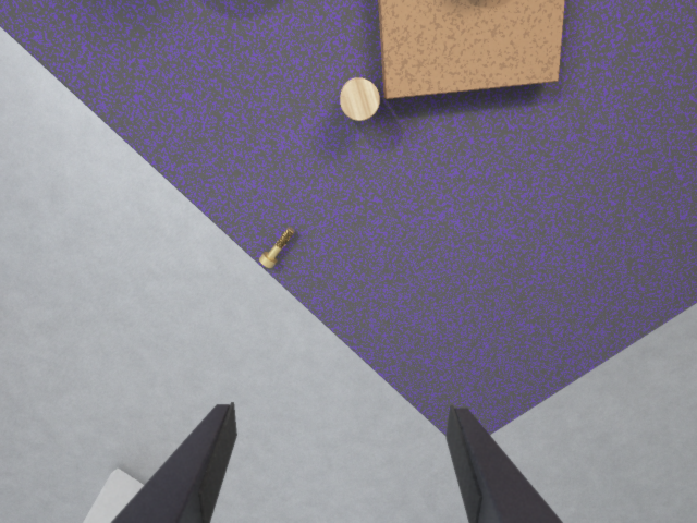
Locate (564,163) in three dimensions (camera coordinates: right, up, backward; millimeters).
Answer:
(192, 87, -400)

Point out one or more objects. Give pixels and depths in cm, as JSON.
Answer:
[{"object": "cylinder", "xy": [359, 99], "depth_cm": 33.7}, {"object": "bolt", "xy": [276, 250], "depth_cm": 41.7}]

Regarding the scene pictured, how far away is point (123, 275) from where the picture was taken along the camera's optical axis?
1398mm

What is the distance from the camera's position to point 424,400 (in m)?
0.502

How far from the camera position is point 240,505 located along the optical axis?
180.0 centimetres

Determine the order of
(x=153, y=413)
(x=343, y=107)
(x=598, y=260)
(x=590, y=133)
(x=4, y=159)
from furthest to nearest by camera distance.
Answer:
1. (x=153, y=413)
2. (x=4, y=159)
3. (x=598, y=260)
4. (x=590, y=133)
5. (x=343, y=107)

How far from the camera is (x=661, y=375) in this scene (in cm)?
157.4

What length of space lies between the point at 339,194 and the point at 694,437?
196.4cm

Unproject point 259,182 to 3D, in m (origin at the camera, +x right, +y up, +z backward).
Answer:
(-0.079, 0.071, -0.403)

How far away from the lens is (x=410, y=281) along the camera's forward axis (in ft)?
1.457

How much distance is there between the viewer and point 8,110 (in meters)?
1.204

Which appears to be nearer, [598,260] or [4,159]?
[598,260]

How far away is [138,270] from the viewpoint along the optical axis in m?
1.392

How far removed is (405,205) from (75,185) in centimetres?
121.6

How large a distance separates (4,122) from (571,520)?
2428 millimetres

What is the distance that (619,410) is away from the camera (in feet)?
5.358

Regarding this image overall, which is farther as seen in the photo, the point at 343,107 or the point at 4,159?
the point at 4,159

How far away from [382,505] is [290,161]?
1.780 metres
